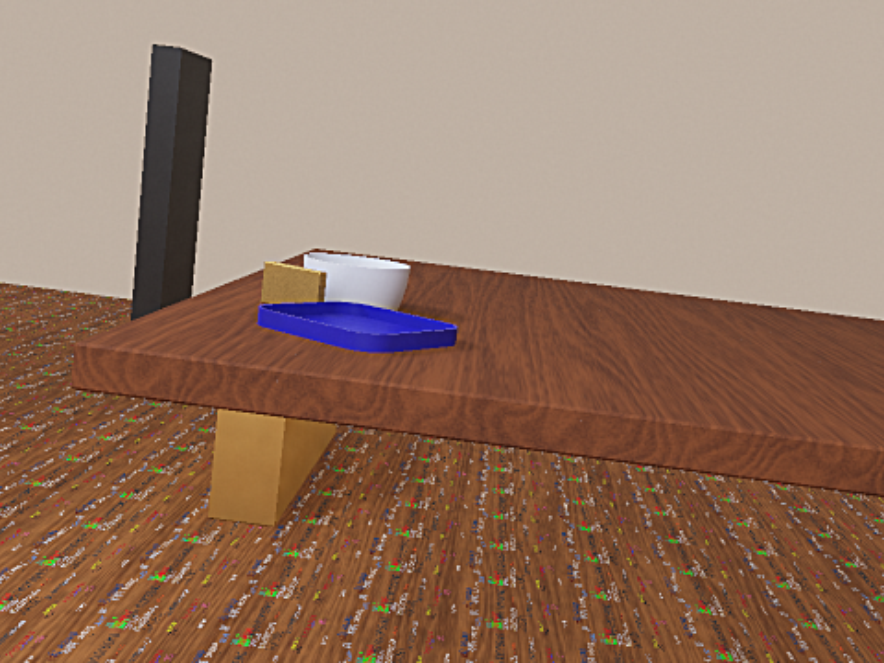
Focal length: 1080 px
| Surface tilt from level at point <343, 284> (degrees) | 81 |
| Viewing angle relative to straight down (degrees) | 81 |
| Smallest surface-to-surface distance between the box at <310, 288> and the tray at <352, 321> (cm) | 0.9 |
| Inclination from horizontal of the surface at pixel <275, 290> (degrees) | 90 |
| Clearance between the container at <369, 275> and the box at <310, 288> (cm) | 2.8 |
